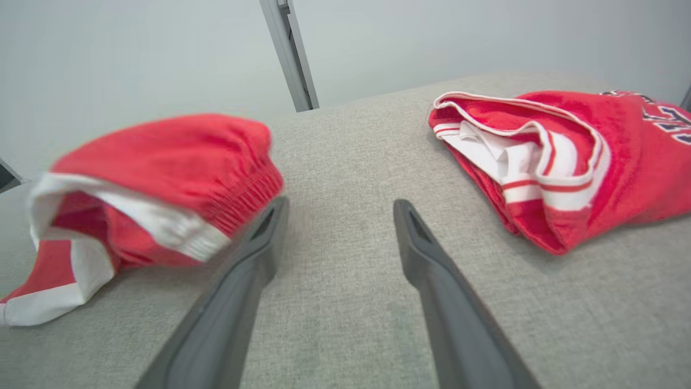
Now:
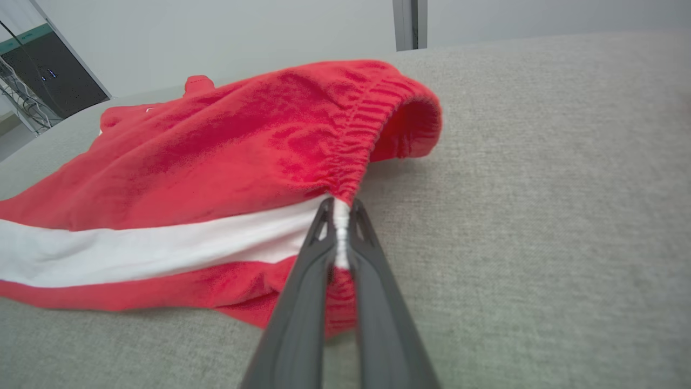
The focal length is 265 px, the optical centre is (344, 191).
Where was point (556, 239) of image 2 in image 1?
[329, 217]
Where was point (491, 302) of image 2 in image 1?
[291, 254]
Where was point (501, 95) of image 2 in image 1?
[327, 142]
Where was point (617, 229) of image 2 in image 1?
[359, 206]
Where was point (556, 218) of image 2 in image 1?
[333, 207]
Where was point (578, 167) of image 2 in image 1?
[352, 178]
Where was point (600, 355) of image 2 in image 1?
[335, 264]
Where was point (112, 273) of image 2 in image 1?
[59, 296]
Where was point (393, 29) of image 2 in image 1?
[290, 94]
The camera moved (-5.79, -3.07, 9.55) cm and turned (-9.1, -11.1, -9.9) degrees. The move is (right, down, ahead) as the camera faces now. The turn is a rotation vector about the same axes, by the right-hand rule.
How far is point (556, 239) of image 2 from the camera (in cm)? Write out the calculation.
Same point in image 1: (329, 217)
Lens distortion: small
With the camera's turn undone = (329, 217) rotated by (9.1, 11.1, 9.9) degrees = (380, 176)
Disparity in x = 380 - 556 = -176 px
Pixels from centre = 380 - 344 = 36 px
Depth = (focal length · move right - pixels from centre · move ahead) / disparity = (265 · (-5.79) - 36 · 9.55) / (-176) = (-1534.35 - 343.8) / (-176) = -1878.15 / (-176) = 10.7 cm
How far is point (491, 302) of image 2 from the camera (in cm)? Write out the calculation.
Same point in image 1: (291, 254)
Lens distortion: small
With the camera's turn undone = (291, 254) rotated by (9.1, 11.1, 9.9) degrees = (337, 205)
Disparity in x = 337 - 491 = -154 px
Pixels from centre = 337 - 344 = -7 px
Depth = (focal length · move right - pixels from centre · move ahead) / disparity = (265 · (-5.79) - (-7) · 9.55) / (-154) = (-1534.35 - (-66.85)) / (-154) = -1467.5 / (-154) = 9.5 cm
